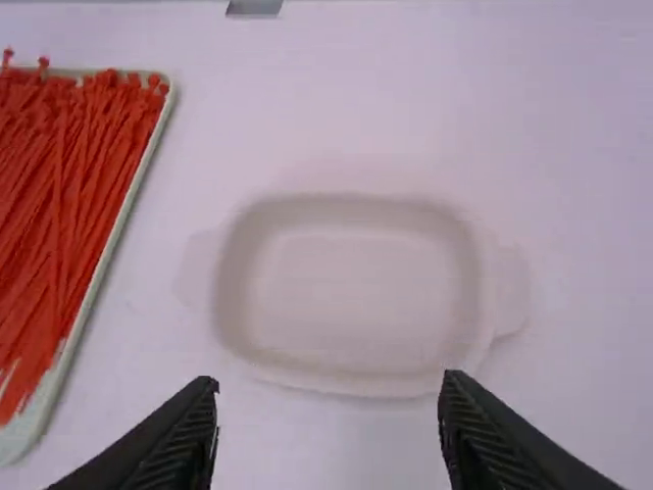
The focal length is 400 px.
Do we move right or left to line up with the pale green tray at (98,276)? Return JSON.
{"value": "left"}
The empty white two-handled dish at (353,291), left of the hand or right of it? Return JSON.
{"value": "right"}
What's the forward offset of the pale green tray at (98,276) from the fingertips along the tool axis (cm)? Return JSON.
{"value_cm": 21.7}
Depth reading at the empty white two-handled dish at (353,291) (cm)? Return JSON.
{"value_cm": 30.6}
